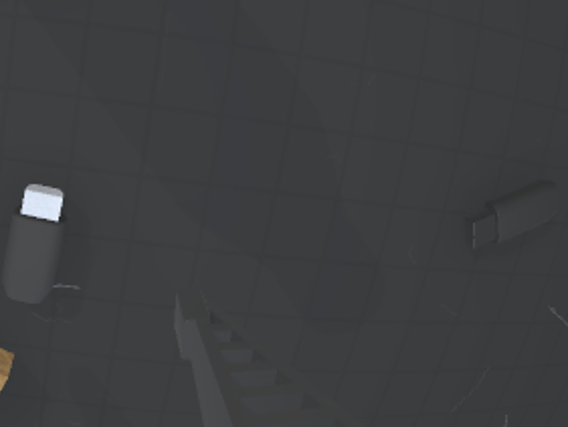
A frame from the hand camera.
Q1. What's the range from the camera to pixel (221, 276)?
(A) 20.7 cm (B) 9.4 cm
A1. (A) 20.7 cm

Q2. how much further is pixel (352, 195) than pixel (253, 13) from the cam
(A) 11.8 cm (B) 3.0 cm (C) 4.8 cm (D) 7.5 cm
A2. (B) 3.0 cm

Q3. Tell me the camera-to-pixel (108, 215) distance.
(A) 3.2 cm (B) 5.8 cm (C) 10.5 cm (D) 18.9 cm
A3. (D) 18.9 cm

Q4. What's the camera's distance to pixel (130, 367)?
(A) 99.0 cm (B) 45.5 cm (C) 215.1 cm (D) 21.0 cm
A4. (D) 21.0 cm

